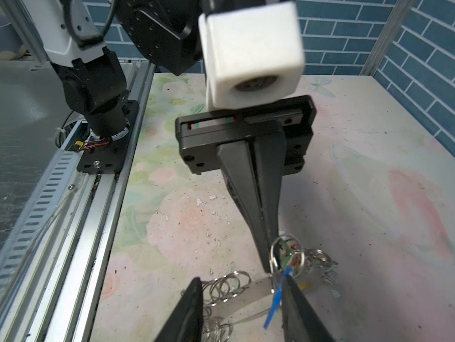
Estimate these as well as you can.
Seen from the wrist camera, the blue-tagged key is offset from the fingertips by 1.0 centimeters right.
